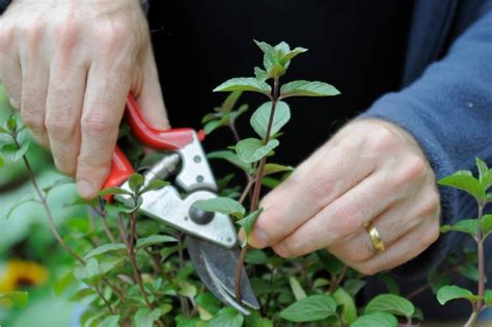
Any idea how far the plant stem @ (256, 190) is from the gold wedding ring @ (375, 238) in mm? 99 mm
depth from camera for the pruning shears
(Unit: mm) 660 mm
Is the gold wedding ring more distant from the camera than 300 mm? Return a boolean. true
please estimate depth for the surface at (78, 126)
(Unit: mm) 660 mm
